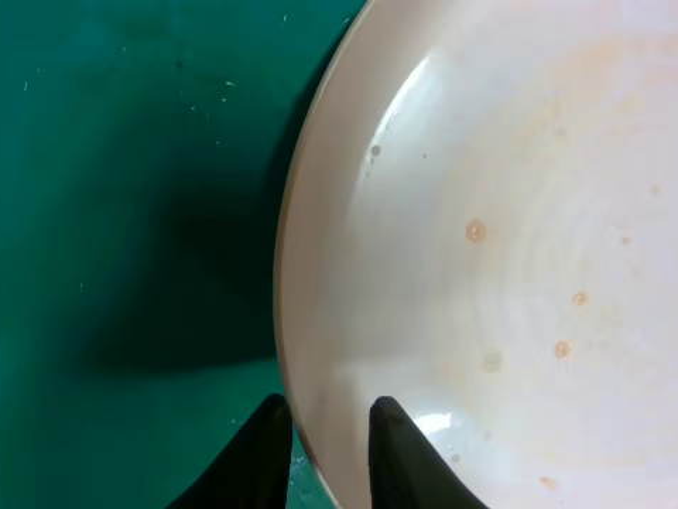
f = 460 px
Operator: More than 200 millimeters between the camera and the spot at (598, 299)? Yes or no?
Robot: no
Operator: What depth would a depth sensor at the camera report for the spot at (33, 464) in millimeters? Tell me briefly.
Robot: About 112 millimeters.
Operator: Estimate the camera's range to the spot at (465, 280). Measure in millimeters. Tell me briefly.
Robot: 113 millimeters, roughly.
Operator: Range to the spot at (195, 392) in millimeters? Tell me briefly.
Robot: Approximately 114 millimeters.
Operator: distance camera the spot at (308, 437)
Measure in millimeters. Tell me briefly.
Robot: 109 millimeters.
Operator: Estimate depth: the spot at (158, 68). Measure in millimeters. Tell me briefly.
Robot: Estimated at 100 millimeters.
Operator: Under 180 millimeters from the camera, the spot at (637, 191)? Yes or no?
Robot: yes
